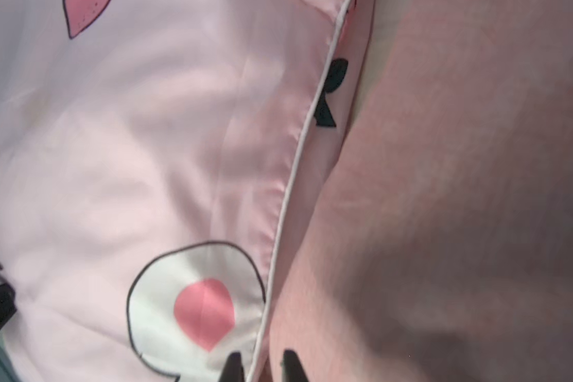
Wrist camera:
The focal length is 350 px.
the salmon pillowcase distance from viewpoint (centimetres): 14
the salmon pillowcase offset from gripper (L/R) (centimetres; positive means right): -4
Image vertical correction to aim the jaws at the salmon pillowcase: up
